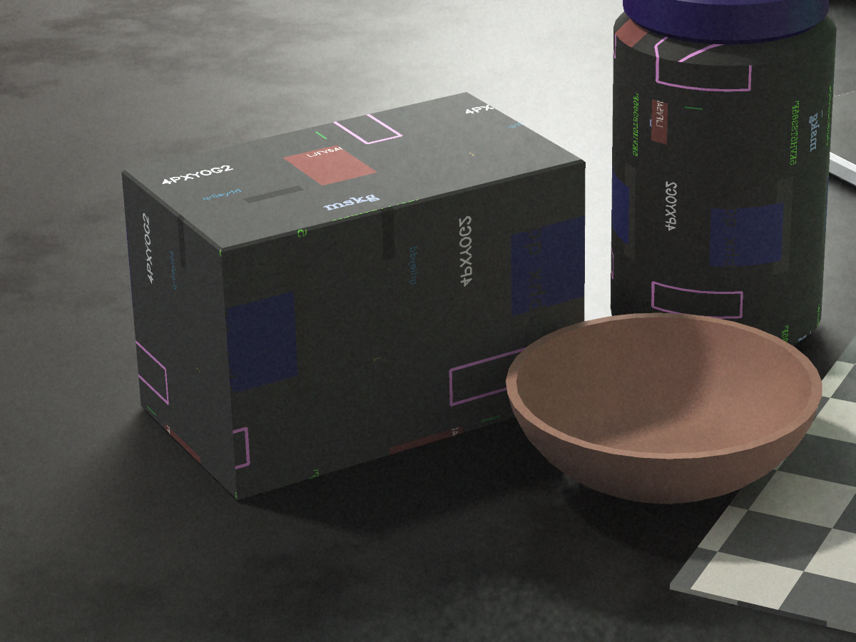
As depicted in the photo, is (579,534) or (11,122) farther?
(11,122)

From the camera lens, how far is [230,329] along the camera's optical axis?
0.683 meters

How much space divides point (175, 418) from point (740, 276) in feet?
0.586

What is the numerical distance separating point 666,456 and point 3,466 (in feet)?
0.660

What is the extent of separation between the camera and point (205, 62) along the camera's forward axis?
40.92 inches

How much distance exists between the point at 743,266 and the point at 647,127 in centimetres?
5.3

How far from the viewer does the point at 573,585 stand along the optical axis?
0.663 meters

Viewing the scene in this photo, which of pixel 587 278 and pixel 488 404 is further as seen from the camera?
pixel 587 278

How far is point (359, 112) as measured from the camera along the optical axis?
0.983m

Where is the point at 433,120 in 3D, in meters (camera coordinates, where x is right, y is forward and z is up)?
(0.002, 0.755, 0.062)

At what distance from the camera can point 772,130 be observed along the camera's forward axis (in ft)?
2.423

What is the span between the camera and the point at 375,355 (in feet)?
2.337

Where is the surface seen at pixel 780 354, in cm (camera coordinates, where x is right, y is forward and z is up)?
(10.4, 72.3, -1.0)

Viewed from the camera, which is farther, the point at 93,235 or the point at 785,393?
the point at 93,235

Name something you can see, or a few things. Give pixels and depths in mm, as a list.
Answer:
- bowl (663, 404): 739 mm

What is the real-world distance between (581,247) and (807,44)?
0.298 ft

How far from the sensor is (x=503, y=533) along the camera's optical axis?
2.258 feet

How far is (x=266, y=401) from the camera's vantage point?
0.699 m
